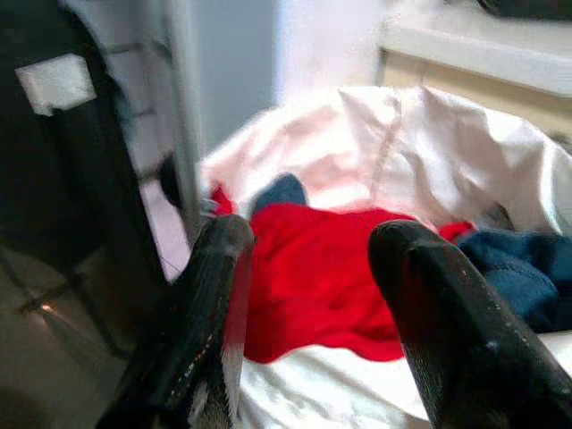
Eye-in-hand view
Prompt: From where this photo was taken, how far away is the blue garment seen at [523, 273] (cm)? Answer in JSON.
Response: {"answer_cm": 27.7}

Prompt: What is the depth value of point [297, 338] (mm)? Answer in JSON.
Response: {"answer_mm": 211}

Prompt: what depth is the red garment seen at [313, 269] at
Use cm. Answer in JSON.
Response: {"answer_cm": 31.0}

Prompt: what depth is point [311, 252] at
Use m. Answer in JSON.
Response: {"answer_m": 0.322}

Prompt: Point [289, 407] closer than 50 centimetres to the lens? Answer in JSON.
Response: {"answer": true}

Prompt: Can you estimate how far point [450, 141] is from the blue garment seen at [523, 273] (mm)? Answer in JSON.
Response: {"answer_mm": 225}

